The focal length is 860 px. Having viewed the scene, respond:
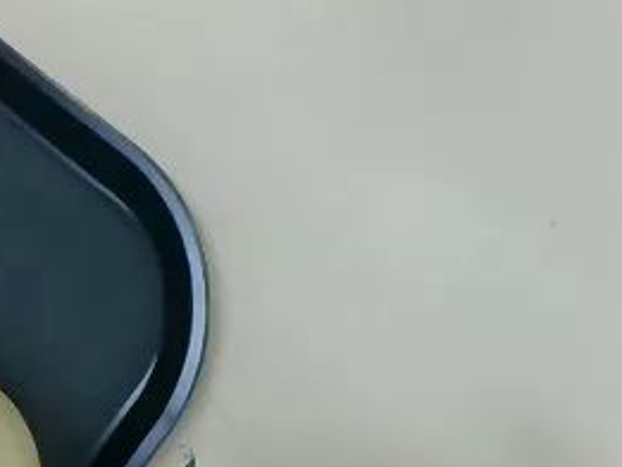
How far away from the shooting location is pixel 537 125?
0.263 meters

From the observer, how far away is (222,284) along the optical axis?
10.02 inches

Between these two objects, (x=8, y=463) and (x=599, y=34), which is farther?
(x=599, y=34)

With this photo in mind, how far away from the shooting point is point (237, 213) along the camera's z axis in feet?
0.846

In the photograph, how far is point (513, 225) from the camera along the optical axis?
10.14 inches

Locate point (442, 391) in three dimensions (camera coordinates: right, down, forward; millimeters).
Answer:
(38, 47, 249)

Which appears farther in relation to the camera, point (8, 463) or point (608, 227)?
point (608, 227)

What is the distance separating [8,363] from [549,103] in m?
0.185

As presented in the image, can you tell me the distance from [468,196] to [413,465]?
3.25 inches

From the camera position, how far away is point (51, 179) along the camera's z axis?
25.5 centimetres

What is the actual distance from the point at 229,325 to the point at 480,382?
7.6 centimetres

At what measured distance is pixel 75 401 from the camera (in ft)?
0.801

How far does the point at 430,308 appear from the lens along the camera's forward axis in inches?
9.97

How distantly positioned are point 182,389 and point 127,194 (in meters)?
0.059

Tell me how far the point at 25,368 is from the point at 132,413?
0.116ft

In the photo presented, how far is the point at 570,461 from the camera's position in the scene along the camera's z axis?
245 millimetres

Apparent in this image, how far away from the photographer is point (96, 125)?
0.812 feet

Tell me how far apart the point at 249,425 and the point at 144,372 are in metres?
0.034

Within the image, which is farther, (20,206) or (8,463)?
(20,206)

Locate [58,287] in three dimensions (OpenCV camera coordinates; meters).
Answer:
(-0.075, 0.016, 0.250)

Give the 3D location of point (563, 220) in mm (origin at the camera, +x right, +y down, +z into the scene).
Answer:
(77, -4, 258)
